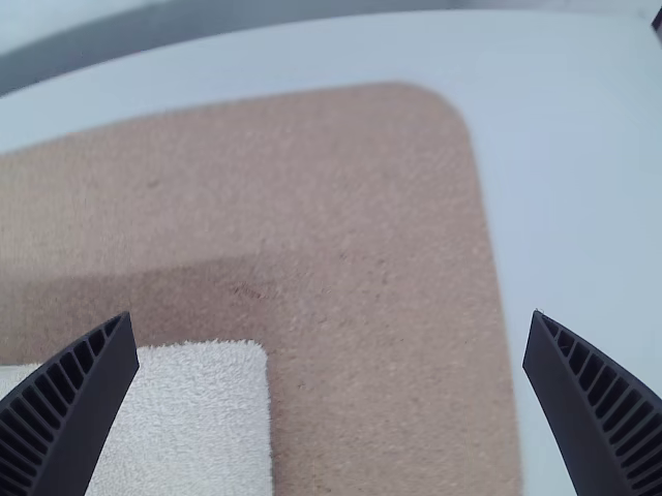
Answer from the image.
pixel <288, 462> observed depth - 25 centimetres
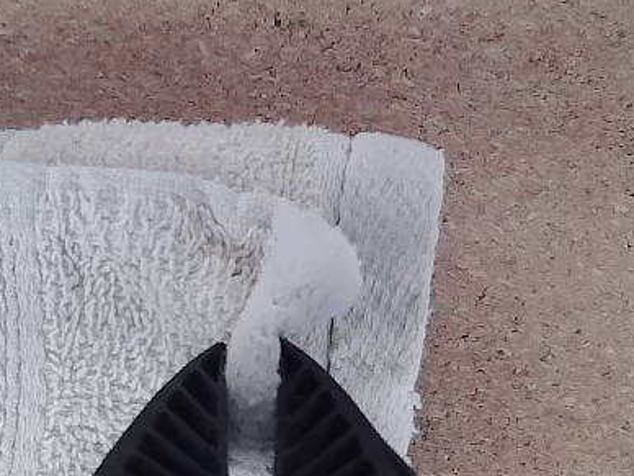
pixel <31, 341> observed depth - 14 centimetres
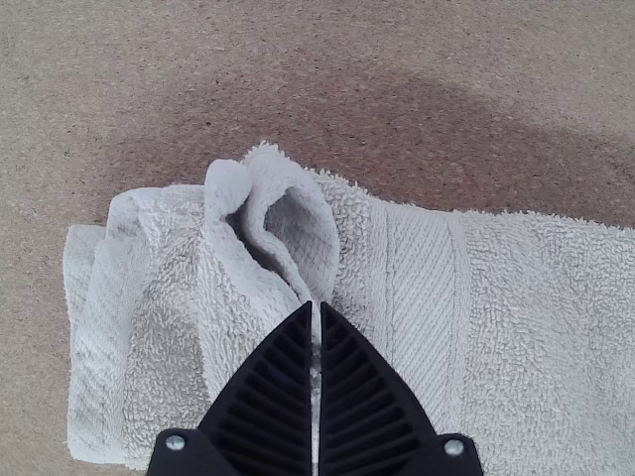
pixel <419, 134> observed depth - 18 centimetres
